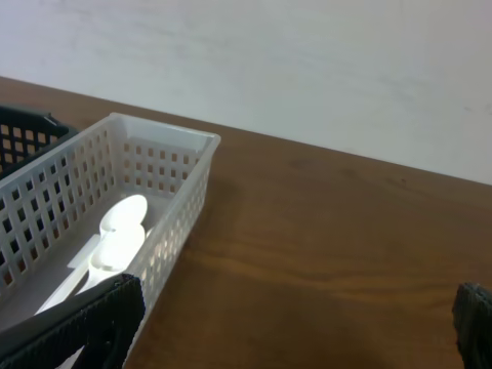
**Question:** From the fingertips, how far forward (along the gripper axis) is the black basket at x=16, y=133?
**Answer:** 26.0 cm

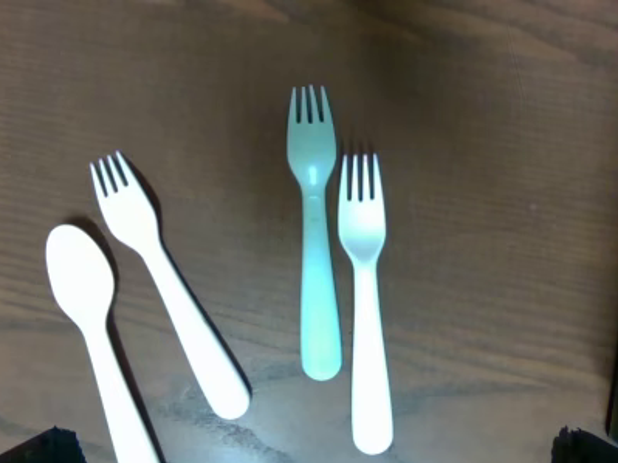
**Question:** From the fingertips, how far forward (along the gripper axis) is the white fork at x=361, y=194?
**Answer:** 19.5 cm

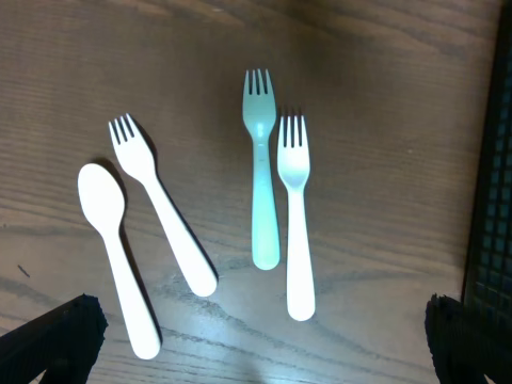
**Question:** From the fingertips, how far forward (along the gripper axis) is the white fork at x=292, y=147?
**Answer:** 19.3 cm

